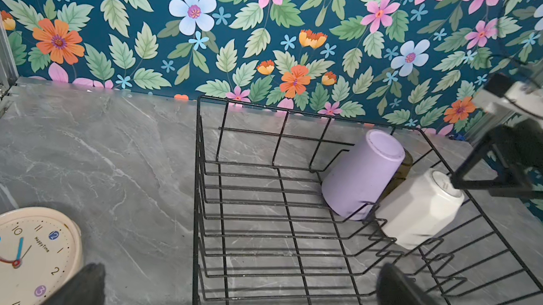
Taking the lilac tumbler as reference, the round cream clock appears on the left side in the photo.
Toward the lilac tumbler, the round cream clock must move in the image in this vertical direction: up.
